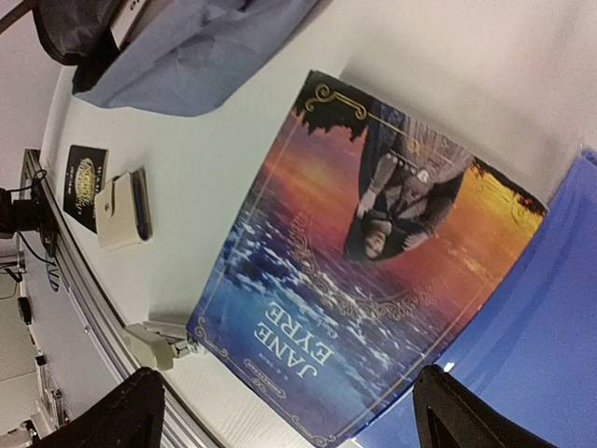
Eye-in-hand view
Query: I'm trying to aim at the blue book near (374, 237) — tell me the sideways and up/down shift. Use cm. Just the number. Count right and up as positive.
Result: [4.1, 0.9]
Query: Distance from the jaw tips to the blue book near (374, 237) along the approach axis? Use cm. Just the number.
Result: 8.3
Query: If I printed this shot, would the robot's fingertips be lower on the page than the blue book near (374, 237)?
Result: yes
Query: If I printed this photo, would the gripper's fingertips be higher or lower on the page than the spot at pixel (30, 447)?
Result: higher
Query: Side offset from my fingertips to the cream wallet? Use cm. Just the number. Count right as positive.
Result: -18.2
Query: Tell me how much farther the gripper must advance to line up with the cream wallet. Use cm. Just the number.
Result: 22.0
